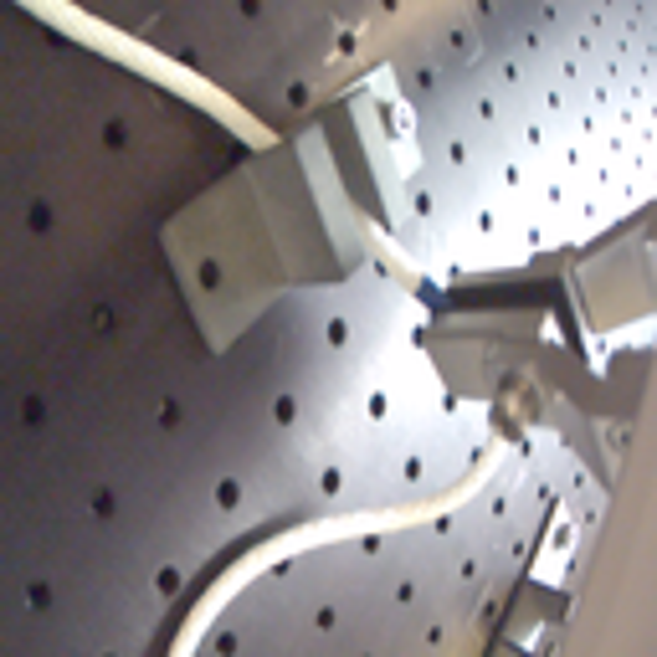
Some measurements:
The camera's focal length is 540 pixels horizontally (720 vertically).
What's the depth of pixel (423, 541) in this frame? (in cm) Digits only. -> 19.1
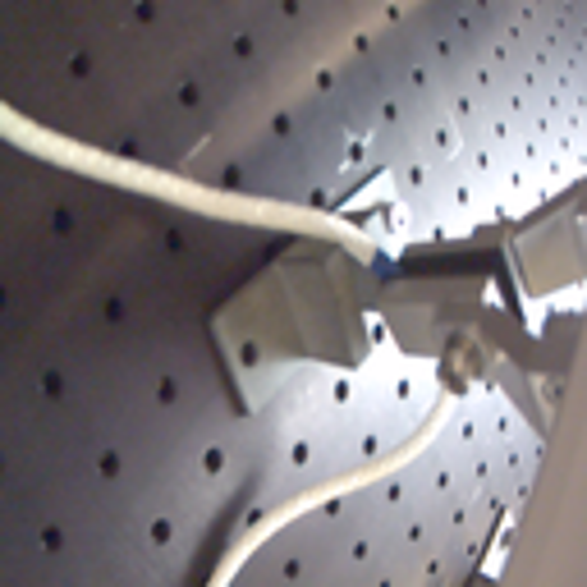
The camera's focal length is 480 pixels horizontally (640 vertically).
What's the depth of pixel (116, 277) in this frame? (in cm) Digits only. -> 13.3
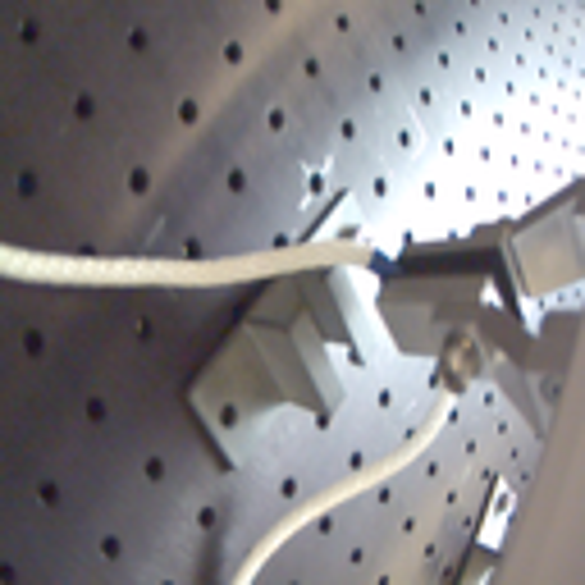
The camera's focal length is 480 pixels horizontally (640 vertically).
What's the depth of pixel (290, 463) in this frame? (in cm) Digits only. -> 18.0
